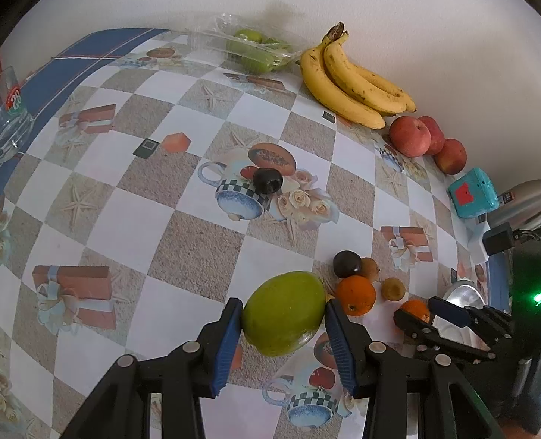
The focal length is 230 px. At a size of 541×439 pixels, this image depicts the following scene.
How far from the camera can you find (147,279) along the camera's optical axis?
0.16 meters

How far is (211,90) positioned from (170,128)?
83 mm

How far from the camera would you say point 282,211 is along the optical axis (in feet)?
0.72

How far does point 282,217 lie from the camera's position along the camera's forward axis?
0.22 meters

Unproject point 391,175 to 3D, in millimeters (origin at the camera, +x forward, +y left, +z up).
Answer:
(297, -174, 68)

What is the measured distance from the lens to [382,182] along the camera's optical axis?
0.28 meters

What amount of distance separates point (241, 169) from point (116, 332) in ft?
0.61

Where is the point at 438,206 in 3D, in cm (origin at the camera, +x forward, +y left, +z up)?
(31.7, -28.6, 3.1)

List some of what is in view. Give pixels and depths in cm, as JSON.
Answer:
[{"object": "smooth green mango", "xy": [283, 312], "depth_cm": 9.9}]

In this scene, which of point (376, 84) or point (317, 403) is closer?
point (317, 403)

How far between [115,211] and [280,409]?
0.22 m

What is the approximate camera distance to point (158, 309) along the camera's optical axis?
0.497 ft

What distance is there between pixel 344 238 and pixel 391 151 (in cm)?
20.6

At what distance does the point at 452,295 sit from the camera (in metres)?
0.22

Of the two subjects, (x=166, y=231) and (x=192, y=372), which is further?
(x=166, y=231)

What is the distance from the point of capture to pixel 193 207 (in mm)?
195

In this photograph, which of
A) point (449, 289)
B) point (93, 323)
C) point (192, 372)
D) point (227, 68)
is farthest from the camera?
point (227, 68)

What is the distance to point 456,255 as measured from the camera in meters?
0.29
